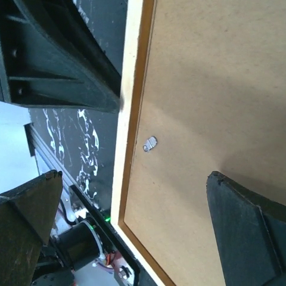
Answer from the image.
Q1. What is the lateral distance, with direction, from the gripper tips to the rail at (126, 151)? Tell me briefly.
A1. From here, 0.008 m to the left.

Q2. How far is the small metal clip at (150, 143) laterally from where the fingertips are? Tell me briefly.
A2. Close to 0.012 m to the right.

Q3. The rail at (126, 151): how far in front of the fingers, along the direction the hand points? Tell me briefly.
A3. 0.060 m more.

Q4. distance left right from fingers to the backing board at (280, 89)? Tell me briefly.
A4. 0.070 m to the right.

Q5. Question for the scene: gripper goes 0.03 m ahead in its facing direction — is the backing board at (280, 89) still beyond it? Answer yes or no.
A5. no

